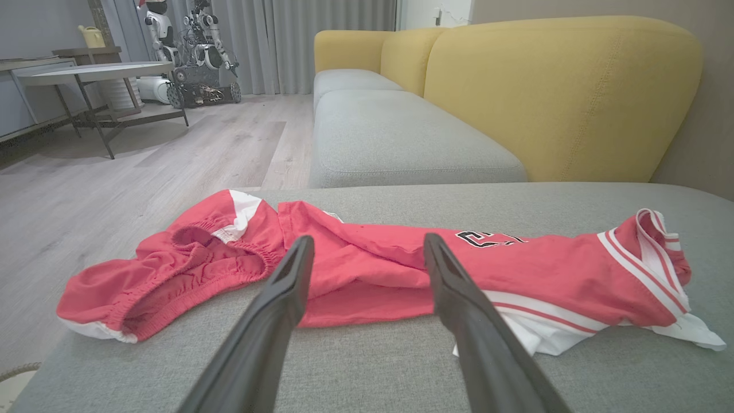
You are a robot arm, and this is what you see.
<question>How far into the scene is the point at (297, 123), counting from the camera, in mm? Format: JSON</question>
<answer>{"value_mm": 2294}</answer>
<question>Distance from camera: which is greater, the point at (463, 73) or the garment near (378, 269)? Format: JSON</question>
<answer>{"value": "point at (463, 73)"}</answer>
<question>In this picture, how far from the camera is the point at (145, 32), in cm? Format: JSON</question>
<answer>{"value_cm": 279.4}</answer>
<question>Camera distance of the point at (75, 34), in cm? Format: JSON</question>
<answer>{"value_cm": 223.9}</answer>
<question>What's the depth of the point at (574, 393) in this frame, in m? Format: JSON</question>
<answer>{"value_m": 0.209}</answer>
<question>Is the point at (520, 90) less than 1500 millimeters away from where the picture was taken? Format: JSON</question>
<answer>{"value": true}</answer>
